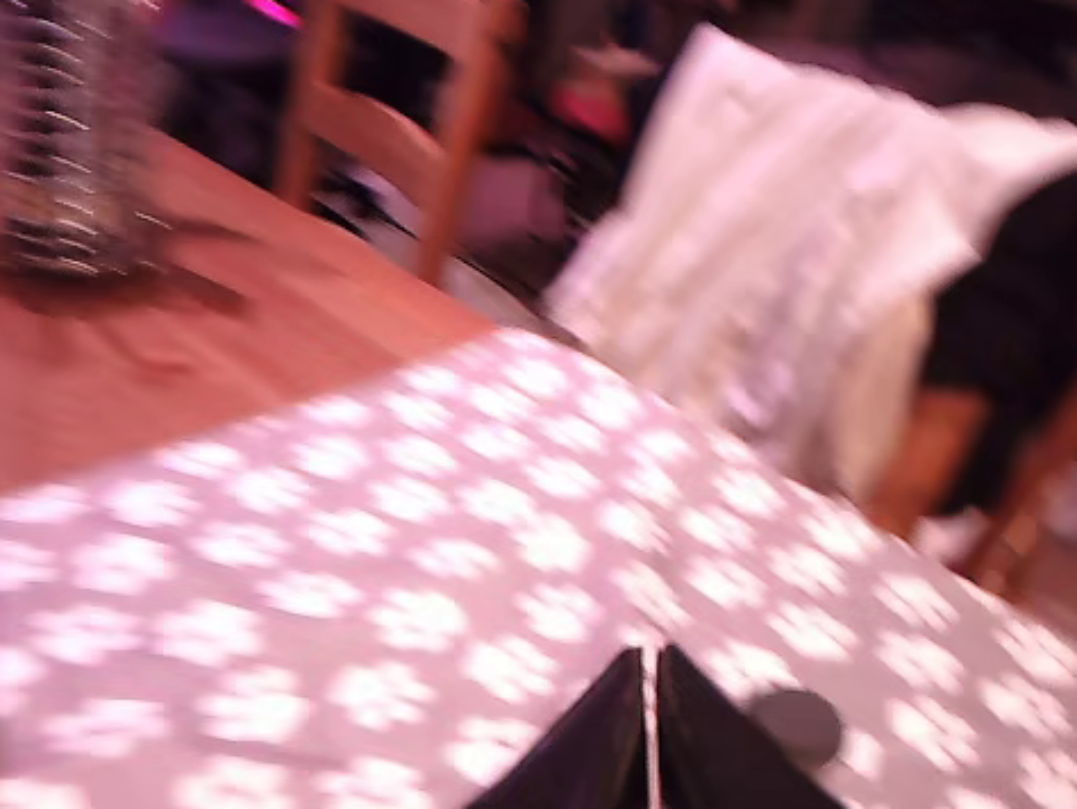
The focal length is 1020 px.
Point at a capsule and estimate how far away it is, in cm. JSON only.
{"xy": [796, 726], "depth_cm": 32.3}
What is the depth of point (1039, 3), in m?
2.941
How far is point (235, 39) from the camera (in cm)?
221.3
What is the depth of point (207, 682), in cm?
35.4
